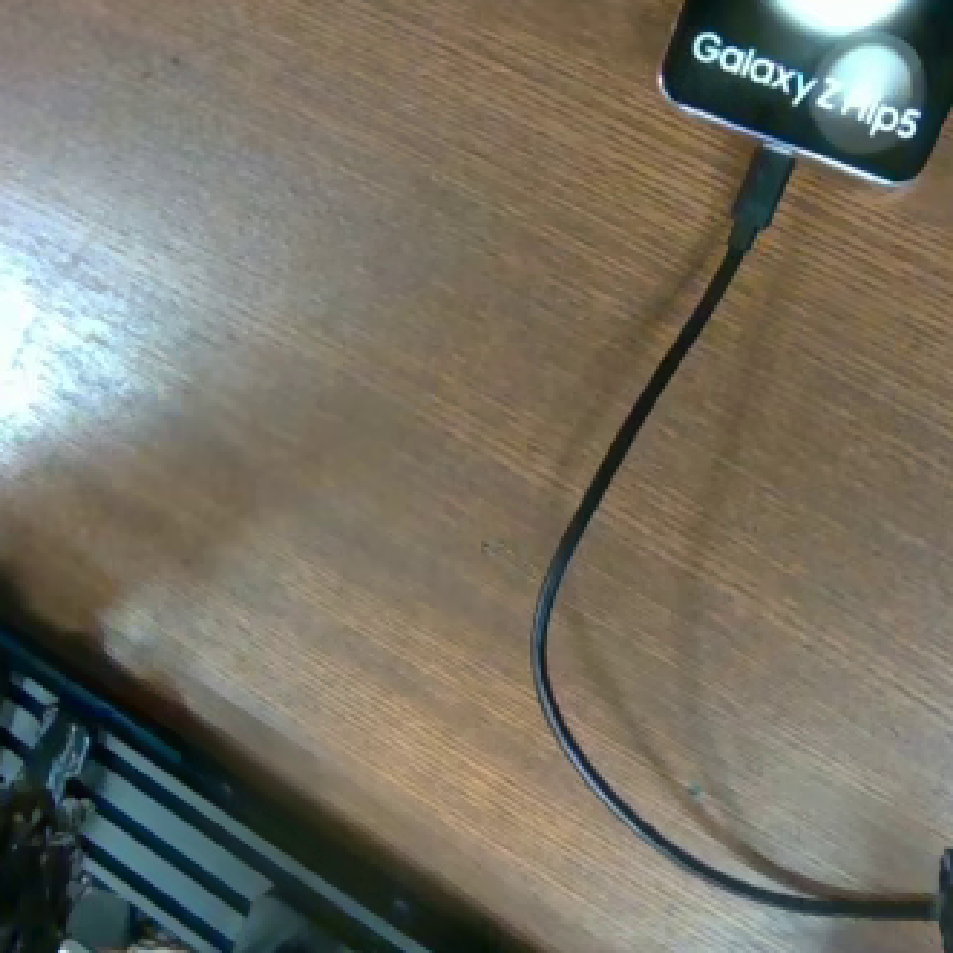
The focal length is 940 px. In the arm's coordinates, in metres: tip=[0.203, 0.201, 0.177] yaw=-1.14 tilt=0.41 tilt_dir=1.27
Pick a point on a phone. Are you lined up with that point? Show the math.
Phone: at (810, 61)
Going straight down, the gripper lands at: (719, 518)
Error right in the picture ≈ 0.019 m
Error up in the picture ≈ 0.120 m
Picture right, in the arm's axes = (cos(yaw), sin(yaw)) = (cos(-1.14), sin(-1.14)) = (0.418, -0.909)
Picture up, in the arm's axes = (-sin(yaw), cos(yaw)) = (0.909, 0.418)
Move = error right × picture right + error up × picture up = 0.019 × (0.418, -0.909) + 0.120 × (0.909, 0.418) = (0.117, 0.033) m
Target = tip + move = (0.203, 0.201) + (0.117, 0.033) = (0.320, 0.234) m
Distance to move = √(0.117² + 0.033²) = 0.122 m
Lined up (within 0.02 m)? 0.122 ≥ 0.02, so no
